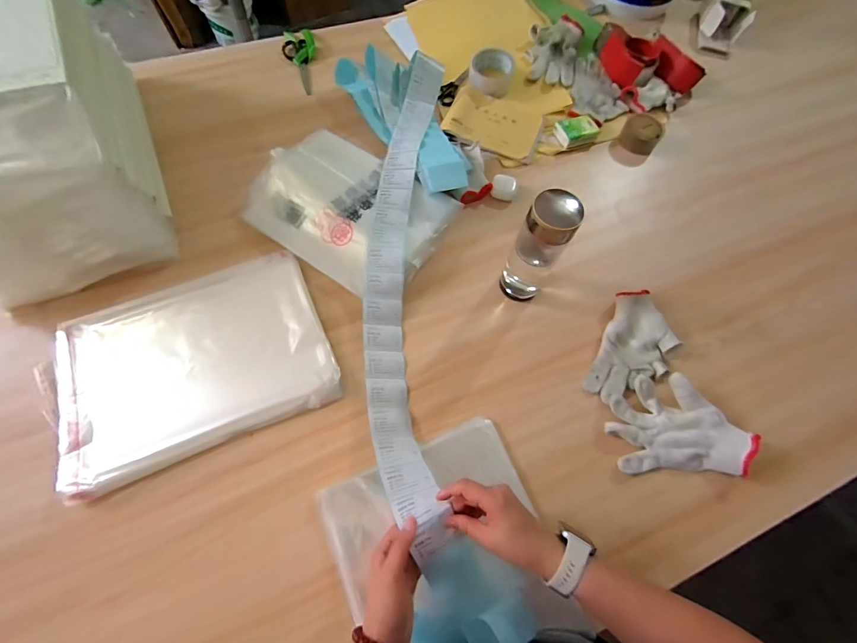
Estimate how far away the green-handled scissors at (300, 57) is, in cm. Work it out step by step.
Edge pixels: (306, 29), (306, 94)
Real size parallel to the image plane ~ 13.9 cm
Size in the image = 94 - 29 = 65 px
Focal length ~ 380 px
Depth = focal length * real size / size in the image = 380 * 13.9 / 65 = 81.3 cm
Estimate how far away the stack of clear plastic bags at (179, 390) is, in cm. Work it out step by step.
Edge pixels: (55, 419), (318, 317)
Real size parallel to the image plane ~ 40.9 cm
Size in the image = sqrt((318 - 55)**2 + (419 - 317)**2) = 282 px
Depth = focal length * real size / size in the image = 380 * 40.9 / 282 = 55.1 cm
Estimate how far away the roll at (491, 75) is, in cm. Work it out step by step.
Edge pixels: (492, 47), (492, 96)
Real size parallel to the image plane ~ 10.1 cm
Size in the image = 96 - 47 = 49 px
Depth = focal length * real size / size in the image = 380 * 10.1 / 49 = 78.3 cm
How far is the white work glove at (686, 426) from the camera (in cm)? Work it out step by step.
Edge pixels: (607, 433), (754, 434)
Real size parallel to the image plane ~ 20.4 cm
Size in the image = sqrt((754 - 607)**2 + (434 - 433)**2) = 147 px
Depth = focal length * real size / size in the image = 380 * 20.4 / 147 = 52.7 cm
